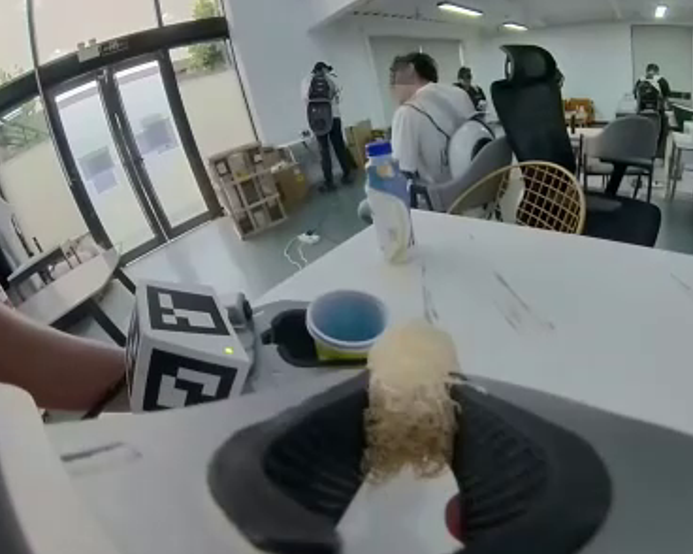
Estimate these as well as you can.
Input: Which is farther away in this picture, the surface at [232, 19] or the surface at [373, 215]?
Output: surface at [232, 19]
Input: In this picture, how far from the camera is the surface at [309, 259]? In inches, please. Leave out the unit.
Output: 90.8
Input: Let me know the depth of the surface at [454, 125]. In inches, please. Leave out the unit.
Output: 38.5
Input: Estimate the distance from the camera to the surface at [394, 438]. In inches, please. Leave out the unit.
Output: 3.7
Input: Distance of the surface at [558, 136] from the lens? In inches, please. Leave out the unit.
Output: 34.6
